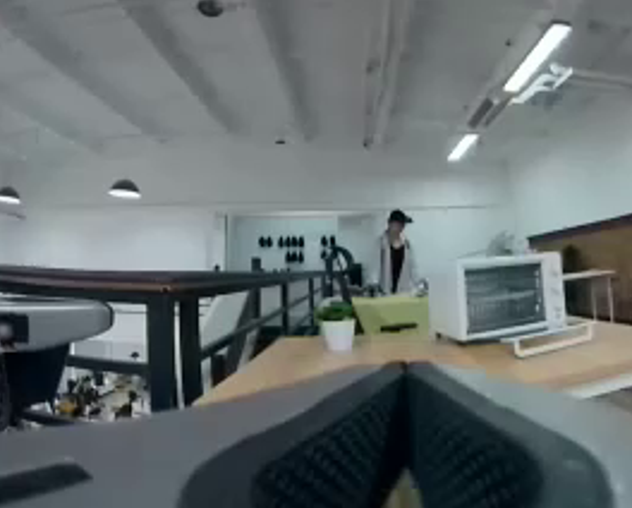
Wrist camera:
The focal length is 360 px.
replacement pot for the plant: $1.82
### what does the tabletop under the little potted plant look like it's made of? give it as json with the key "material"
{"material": "wood"}

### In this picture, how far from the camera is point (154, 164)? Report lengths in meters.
6.78

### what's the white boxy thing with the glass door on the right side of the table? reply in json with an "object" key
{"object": "toaster oven"}

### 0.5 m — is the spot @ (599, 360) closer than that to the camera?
no

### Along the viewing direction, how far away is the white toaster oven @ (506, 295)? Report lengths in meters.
1.10

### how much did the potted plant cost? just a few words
can't tell from the photo

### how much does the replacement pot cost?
the replacement pot costs $1.82.

